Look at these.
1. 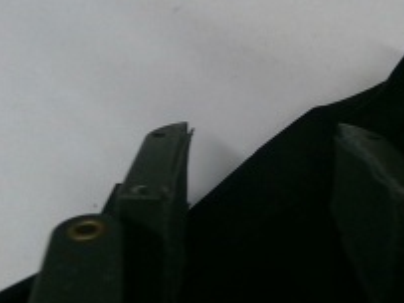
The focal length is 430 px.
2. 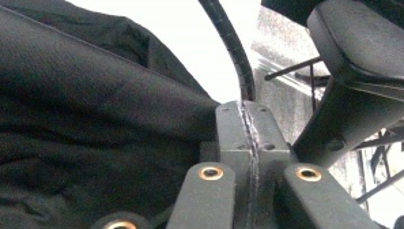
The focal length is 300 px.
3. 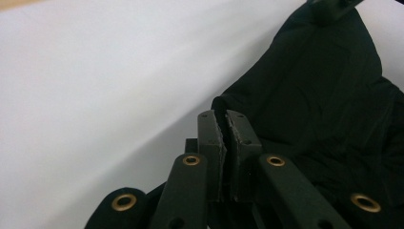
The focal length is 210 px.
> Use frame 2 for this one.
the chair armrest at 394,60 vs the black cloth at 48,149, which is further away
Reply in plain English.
The chair armrest, it's more distant.
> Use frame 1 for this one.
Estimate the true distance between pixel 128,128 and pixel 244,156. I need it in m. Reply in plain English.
0.035 m
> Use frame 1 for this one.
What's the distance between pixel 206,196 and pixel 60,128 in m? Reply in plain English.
Straight line: 0.054 m.
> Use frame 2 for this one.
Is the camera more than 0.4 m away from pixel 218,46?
no
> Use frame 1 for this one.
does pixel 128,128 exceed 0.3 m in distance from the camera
no
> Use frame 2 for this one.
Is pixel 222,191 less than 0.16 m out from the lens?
yes
